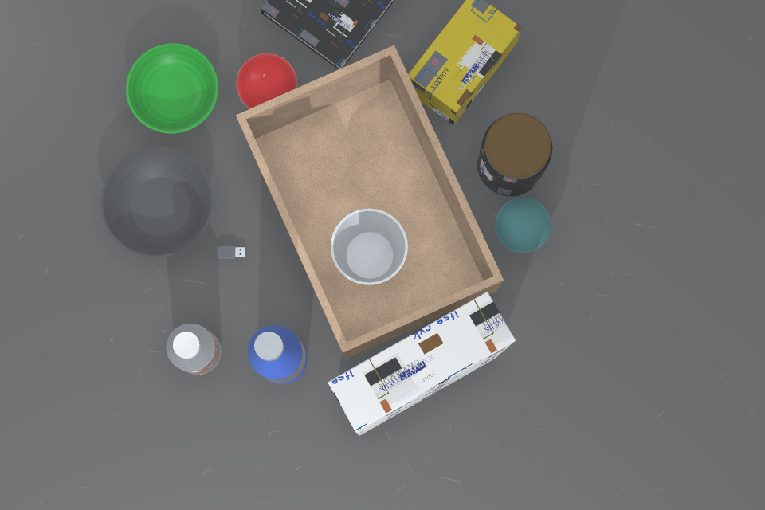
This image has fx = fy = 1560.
camera to the jar near 514,154 distance pls
[meters]
1.79
Depth order question: does the bowl near 171,88 come after the box near 421,363 going away from the camera? Return a boolean.
true
Depth to the spot at 205,205, please. [meters]
1.88
